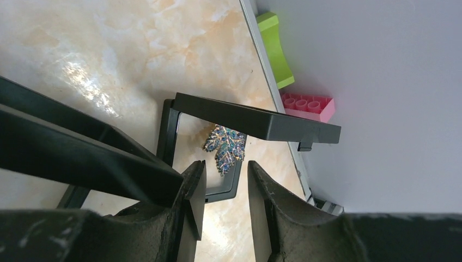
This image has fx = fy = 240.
Does a band rising from the image's bottom edge touch the blue iridescent leaf-shaped brooch at pixel [225, 146] before it touches the pink brick at pixel [308, 103]?
Answer:
Yes.
Would moving the gripper right in the camera's view bring it closer to the green brick at pixel [275, 49]?
Answer:
Yes.
From the camera's view, which of left or right makes the statement 'the blue iridescent leaf-shaped brooch at pixel [225, 146] lies to the ___ of the pink brick at pixel [308, 103]' untrue?
Answer:
Right.
To push the green brick at pixel [275, 49] toward the gripper, which side of it should your hand go on, right or left, as seen from the camera?
Answer:
Right.
If both were the same real size, which would look bigger in the photo: the green brick at pixel [275, 49] or the blue iridescent leaf-shaped brooch at pixel [225, 146]?
Answer:
The blue iridescent leaf-shaped brooch.
